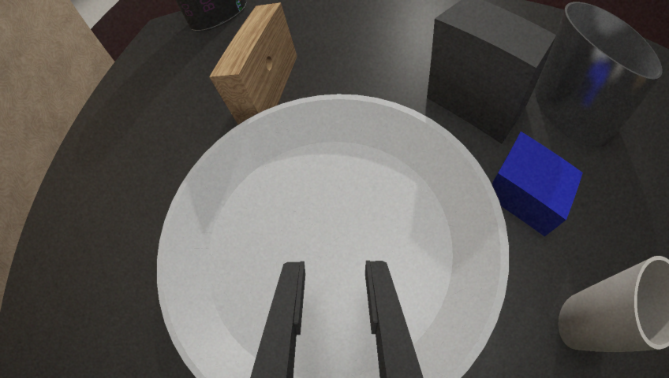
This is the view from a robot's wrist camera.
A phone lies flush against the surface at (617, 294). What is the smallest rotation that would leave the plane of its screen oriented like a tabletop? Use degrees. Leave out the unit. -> 89
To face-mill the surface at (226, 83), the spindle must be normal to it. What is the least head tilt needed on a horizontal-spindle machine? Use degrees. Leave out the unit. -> 0
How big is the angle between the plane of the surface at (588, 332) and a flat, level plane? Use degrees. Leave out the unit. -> 88
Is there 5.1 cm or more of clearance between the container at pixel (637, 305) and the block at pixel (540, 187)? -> No.
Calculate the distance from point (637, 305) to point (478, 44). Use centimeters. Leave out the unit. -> 15.3
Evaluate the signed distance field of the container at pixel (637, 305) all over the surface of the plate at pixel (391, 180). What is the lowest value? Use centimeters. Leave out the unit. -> 4.2
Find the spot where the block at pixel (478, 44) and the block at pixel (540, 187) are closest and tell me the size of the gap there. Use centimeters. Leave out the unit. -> 0.9
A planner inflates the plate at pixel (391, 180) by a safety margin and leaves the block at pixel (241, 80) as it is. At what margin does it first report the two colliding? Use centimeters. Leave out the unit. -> 0.4
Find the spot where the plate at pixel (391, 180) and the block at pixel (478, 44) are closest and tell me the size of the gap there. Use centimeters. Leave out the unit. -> 3.2
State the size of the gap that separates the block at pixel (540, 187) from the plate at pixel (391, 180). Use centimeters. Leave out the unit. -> 0.5
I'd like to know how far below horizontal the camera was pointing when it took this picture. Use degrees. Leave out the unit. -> 61
